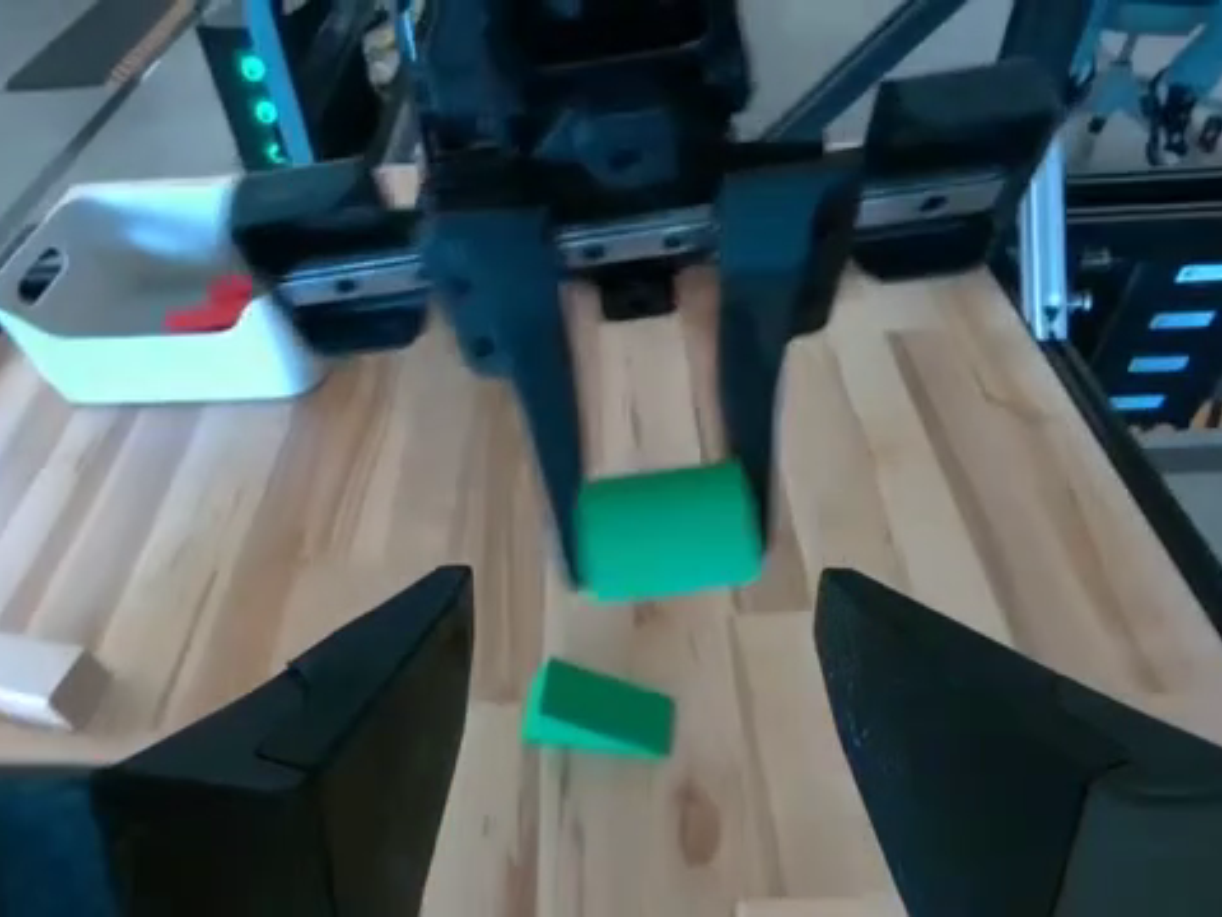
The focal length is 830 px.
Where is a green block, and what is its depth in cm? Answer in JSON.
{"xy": [596, 714], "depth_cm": 35.6}
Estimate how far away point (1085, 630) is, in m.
0.39
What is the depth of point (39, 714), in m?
0.37
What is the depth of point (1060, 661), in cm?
37.6
